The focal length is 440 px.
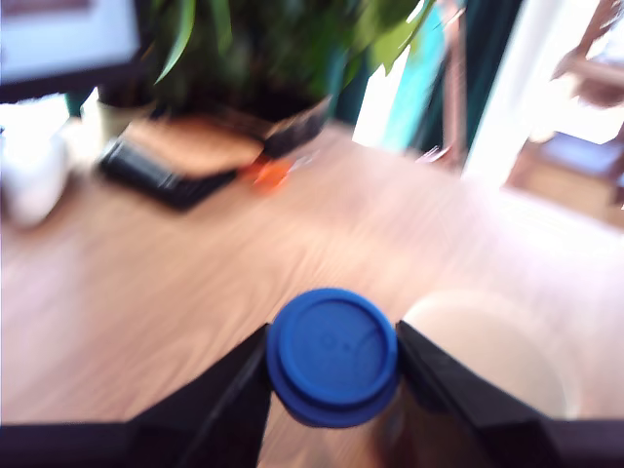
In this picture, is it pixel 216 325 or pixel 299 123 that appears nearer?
pixel 216 325

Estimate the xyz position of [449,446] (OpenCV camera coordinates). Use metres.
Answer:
(0.026, 0.042, 0.087)

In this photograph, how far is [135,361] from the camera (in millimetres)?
274

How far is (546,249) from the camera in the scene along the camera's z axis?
433 mm

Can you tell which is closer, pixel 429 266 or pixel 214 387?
pixel 214 387

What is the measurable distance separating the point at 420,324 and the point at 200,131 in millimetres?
332

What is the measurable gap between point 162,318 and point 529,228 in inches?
14.44

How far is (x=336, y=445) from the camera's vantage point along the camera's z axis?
24.9 cm

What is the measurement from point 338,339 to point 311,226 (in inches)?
11.97

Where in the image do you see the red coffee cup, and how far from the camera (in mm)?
(497,355), 245 mm

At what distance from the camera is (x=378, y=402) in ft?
0.334

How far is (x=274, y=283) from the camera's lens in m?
0.344

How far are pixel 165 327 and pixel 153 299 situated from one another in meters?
0.027

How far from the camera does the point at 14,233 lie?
35.0 cm

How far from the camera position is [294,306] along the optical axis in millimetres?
114

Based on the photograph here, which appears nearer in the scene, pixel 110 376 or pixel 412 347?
pixel 412 347

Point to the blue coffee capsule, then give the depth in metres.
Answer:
[331, 355], 0.106 metres

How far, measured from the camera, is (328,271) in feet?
1.189

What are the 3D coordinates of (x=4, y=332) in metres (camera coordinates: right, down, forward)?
(-0.195, 0.063, 0.277)
